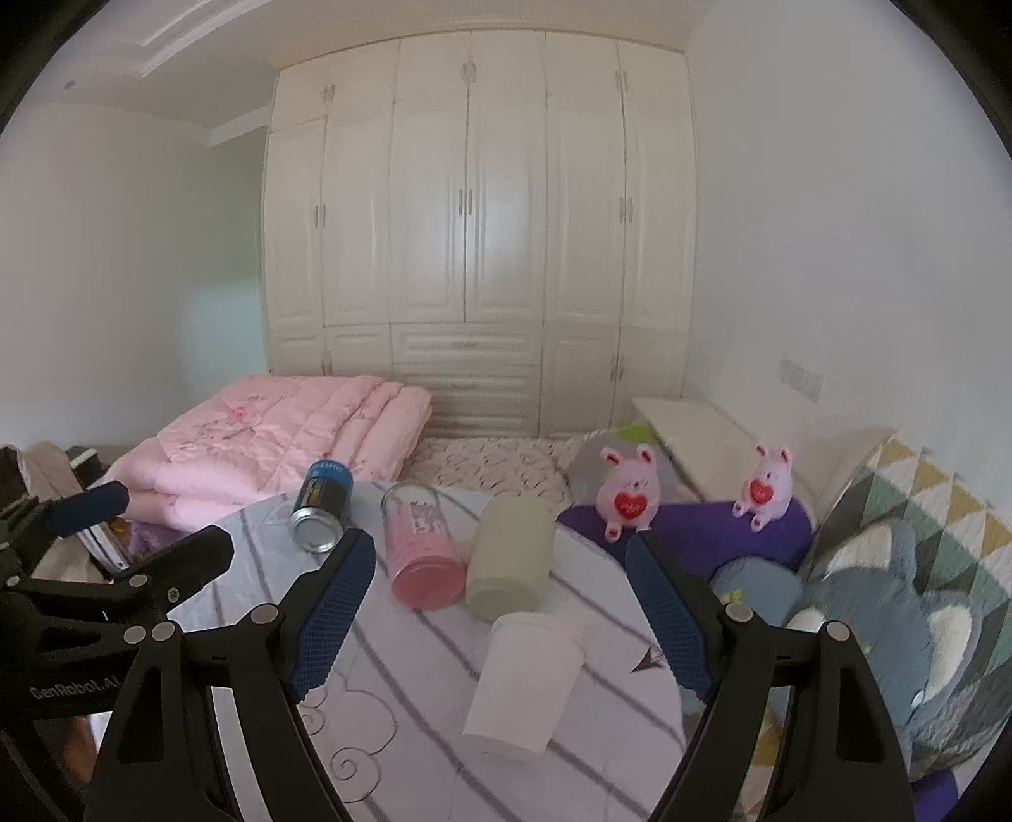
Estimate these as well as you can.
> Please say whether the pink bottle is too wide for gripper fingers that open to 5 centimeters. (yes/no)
Yes.
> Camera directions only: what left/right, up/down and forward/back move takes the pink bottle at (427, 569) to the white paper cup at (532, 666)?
8.2 centimeters to the right, 3.4 centimeters down, 9.5 centimeters back.
